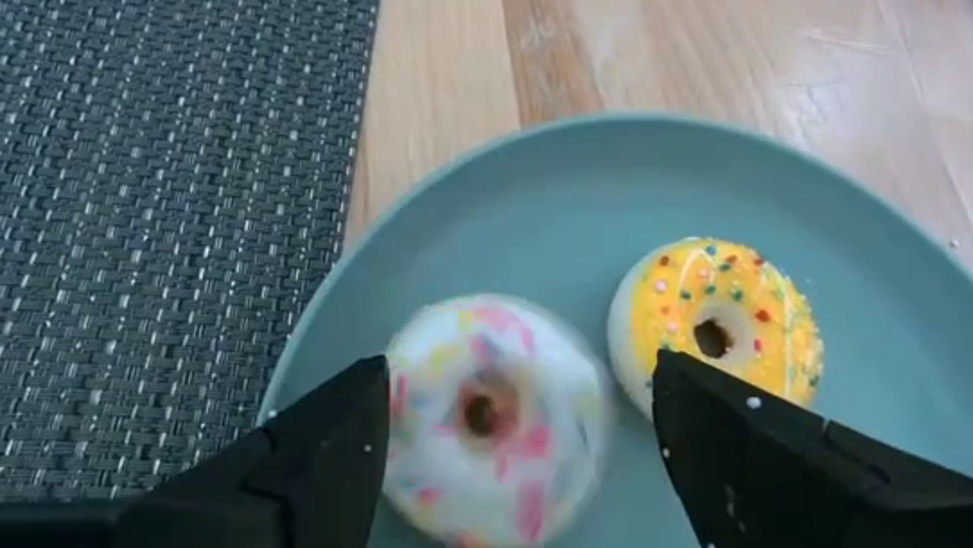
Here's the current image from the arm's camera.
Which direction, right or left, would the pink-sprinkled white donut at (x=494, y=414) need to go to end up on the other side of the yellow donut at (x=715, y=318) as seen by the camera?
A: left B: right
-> B
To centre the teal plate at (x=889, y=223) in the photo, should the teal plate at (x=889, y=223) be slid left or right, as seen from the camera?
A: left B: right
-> A
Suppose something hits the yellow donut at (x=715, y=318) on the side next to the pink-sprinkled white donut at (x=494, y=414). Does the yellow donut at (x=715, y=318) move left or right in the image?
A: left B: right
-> B
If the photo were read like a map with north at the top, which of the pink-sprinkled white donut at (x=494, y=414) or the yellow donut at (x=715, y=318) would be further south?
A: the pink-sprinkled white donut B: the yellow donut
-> A
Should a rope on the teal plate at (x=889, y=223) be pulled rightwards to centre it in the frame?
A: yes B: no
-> B
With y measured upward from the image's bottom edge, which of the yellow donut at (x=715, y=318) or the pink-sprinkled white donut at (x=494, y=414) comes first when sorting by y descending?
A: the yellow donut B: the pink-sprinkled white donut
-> A
